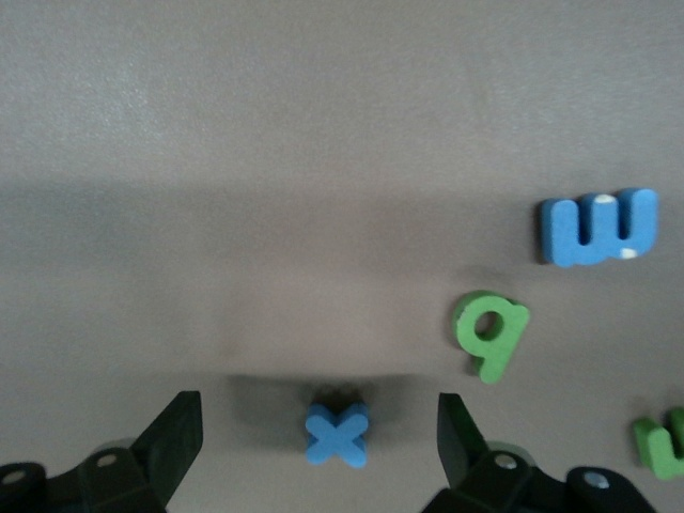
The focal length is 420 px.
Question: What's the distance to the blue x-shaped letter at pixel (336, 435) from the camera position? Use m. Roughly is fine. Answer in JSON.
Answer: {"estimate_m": 0.16}

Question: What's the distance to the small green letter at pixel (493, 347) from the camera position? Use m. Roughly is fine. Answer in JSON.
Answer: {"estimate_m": 0.15}

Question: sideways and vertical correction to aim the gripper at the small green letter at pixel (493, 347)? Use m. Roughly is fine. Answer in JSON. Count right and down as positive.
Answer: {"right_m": 0.06, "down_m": -0.03}

